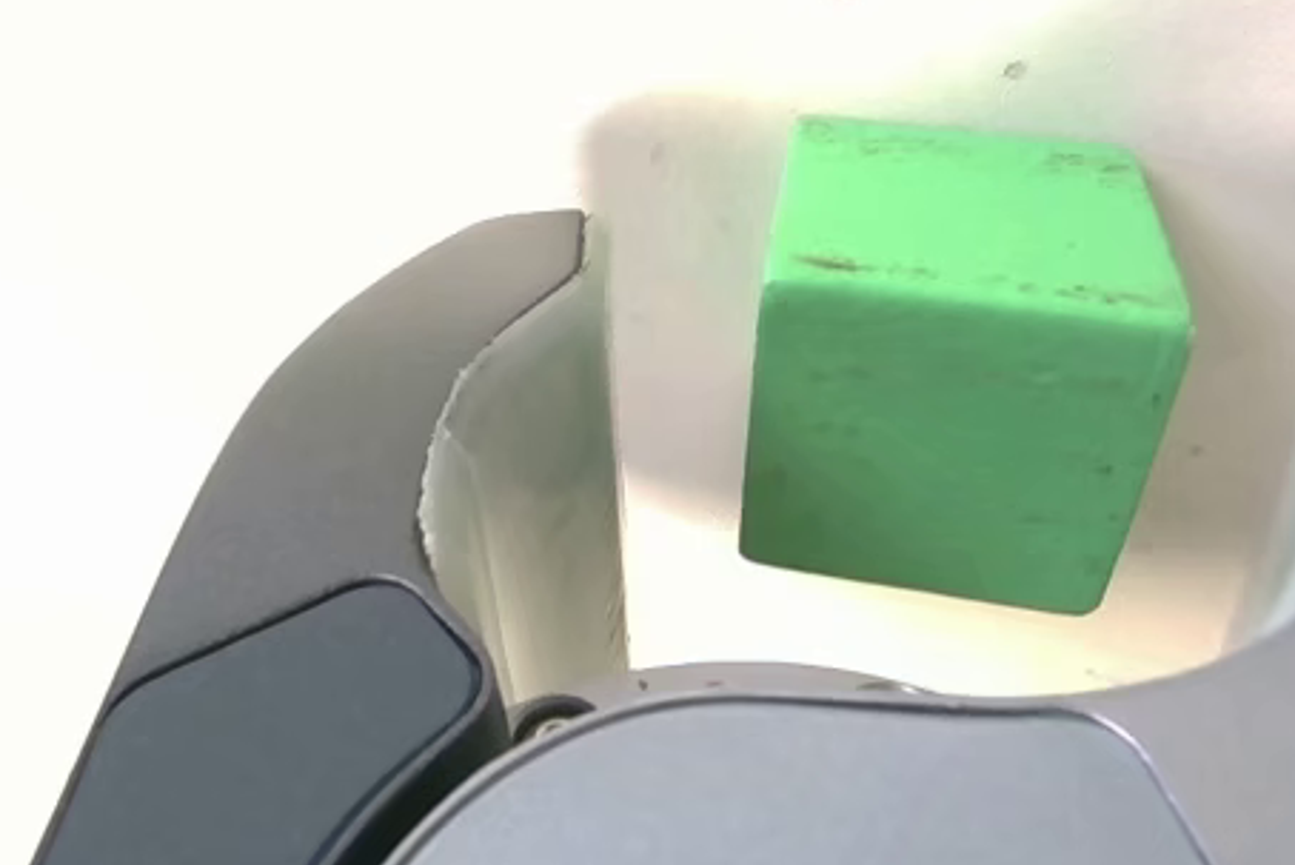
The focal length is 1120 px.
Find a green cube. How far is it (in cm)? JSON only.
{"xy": [976, 326], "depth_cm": 9.7}
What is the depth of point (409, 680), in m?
0.067
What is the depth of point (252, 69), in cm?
15.2
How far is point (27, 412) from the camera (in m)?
0.206
